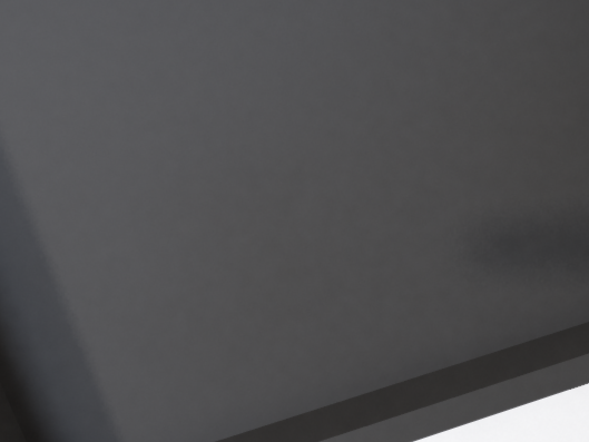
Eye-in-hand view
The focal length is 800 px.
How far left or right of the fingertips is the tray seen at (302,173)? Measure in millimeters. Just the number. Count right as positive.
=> -16
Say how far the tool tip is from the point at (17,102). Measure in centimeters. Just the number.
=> 8.6
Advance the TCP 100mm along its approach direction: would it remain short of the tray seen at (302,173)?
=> no
